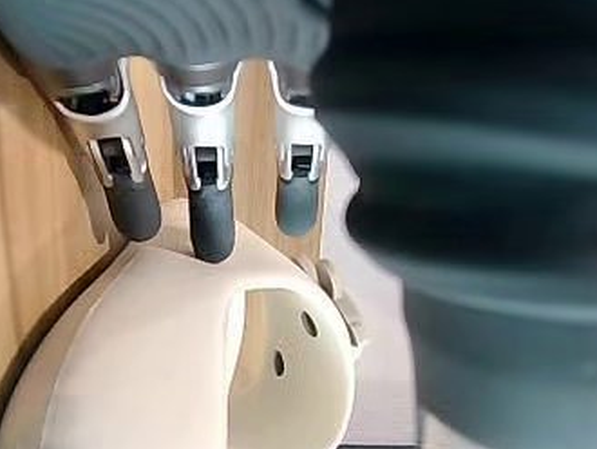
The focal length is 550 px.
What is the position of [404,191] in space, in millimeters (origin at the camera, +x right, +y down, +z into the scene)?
(9, -3, 52)

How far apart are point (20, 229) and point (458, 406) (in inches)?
2.54

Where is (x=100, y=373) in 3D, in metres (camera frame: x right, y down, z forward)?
(-0.030, 0.022, 0.078)

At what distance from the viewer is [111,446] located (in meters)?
0.069

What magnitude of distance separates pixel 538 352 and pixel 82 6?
5.7cm

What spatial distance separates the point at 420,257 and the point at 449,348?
10 millimetres

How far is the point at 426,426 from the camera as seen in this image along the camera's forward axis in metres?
0.070

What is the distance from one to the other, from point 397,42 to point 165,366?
0.197 feet

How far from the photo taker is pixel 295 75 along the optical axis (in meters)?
0.076

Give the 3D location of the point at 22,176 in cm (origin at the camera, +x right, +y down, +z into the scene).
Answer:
(-4.1, -0.7, 7.9)

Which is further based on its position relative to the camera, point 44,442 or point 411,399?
point 411,399

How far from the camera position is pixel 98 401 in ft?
0.242

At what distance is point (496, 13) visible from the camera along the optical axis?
0.045m

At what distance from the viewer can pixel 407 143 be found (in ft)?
0.162

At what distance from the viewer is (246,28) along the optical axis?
60mm

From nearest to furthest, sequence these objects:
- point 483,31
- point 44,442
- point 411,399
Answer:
point 483,31, point 44,442, point 411,399

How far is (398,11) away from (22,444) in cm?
6.7

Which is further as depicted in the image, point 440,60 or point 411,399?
point 411,399

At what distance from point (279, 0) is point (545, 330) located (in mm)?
39

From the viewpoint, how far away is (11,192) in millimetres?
76

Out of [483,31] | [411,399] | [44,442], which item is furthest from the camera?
[411,399]

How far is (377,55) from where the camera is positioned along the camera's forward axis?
0.160 feet
